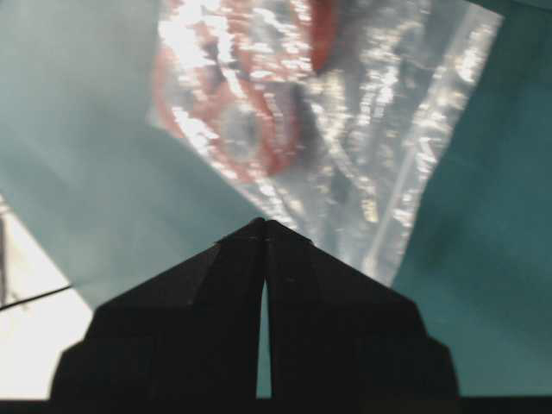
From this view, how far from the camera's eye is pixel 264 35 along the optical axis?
11.67 inches

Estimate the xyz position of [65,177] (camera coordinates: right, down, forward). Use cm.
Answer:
(-19.8, -3.5, 53.5)

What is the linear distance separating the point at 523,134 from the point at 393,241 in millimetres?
78

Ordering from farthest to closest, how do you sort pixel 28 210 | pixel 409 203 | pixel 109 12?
1. pixel 28 210
2. pixel 109 12
3. pixel 409 203

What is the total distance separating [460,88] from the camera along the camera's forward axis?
0.234 m

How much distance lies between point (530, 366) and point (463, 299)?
0.039 m

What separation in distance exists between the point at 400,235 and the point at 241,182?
0.118m

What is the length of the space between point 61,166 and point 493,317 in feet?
1.396

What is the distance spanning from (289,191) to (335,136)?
0.157ft

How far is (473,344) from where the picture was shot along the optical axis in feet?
0.849

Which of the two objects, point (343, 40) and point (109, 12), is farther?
point (109, 12)

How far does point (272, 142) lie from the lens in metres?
0.314

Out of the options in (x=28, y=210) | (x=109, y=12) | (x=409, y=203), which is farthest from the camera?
(x=28, y=210)

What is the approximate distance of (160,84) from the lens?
14.86 inches

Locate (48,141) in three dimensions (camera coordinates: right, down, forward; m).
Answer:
(-0.217, -0.071, 0.544)

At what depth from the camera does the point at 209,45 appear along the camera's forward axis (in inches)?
12.93

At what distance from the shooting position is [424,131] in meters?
0.250

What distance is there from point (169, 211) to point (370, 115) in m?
0.200

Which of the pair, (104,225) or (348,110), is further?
(104,225)

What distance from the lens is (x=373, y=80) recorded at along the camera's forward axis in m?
0.264

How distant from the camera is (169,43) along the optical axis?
14.20 inches

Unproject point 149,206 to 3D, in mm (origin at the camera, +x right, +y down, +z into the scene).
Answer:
(-96, -6, 439)

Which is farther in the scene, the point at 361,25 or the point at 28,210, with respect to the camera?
the point at 28,210
